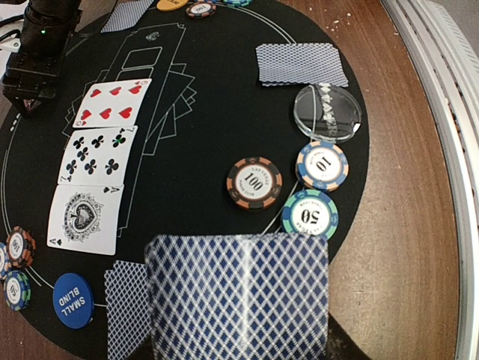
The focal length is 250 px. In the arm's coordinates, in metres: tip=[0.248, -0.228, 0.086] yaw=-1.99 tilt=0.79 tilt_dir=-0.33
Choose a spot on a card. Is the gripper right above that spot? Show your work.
Card: pixel (84, 211)
Spot straight below the gripper: (248, 318)
Error right in the picture: about -0.153 m
Error up in the picture: about 0.063 m
Picture right, in the arm's axes = (cos(yaw), sin(yaw)) = (cos(-1.99), sin(-1.99)) = (-0.407, -0.913)
Picture up, in the arm's axes = (-sin(yaw), cos(yaw)) = (0.913, -0.407)
Move = error right * picture right + error up * picture up = -0.153 * (-0.407, -0.913) + 0.063 * (0.913, -0.407) = (0.120, 0.114) m
Goal = tip + move = (0.248, -0.228) + (0.120, 0.114) = (0.368, -0.114) m
Distance to move = sqrt(0.120^2 + 0.114^2) = 0.166 m
Lined up (within 0.02 m)? 0.166 >= 0.02, so no
